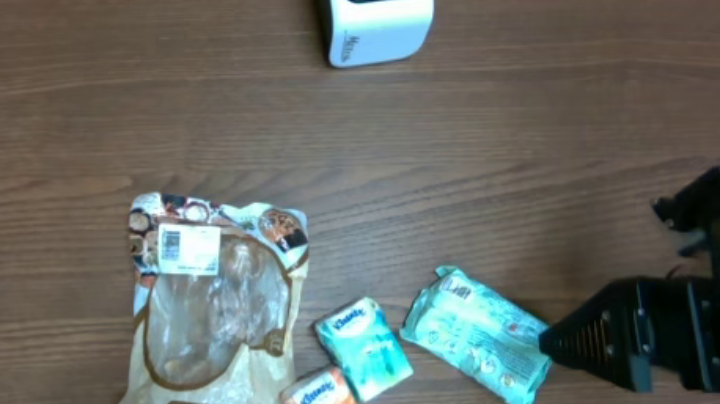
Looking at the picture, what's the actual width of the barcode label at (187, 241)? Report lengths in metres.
0.047 m
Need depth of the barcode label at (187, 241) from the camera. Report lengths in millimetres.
Approximately 410 mm.
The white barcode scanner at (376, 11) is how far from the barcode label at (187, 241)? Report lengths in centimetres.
I'd say 24.4 cm.
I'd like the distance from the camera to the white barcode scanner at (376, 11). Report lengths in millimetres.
The camera is 419 mm from the white barcode scanner at (376, 11).
